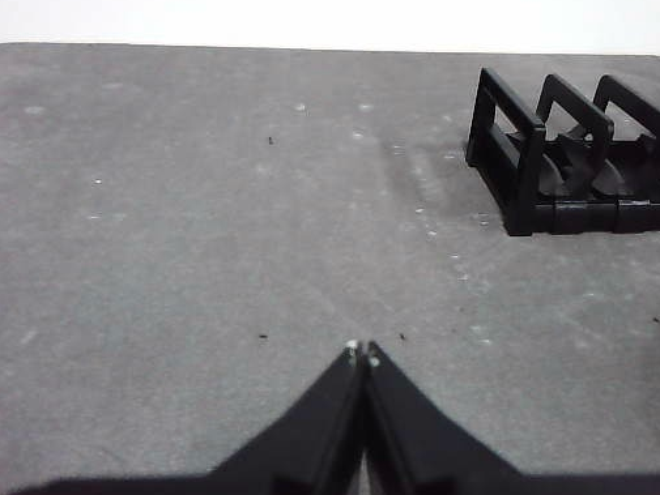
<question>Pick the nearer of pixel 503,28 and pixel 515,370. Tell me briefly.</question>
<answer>Pixel 515,370, I think.</answer>
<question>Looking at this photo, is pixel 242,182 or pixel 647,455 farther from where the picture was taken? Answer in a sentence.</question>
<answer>The farther one is pixel 242,182.</answer>
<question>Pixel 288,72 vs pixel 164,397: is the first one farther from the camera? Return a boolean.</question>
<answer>true</answer>
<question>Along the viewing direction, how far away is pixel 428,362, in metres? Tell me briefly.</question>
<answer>Looks like 0.292m.</answer>
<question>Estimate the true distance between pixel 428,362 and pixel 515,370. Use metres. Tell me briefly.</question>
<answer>approx 0.043m</answer>
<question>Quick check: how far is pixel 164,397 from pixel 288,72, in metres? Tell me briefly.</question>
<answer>Close to 0.452m.</answer>
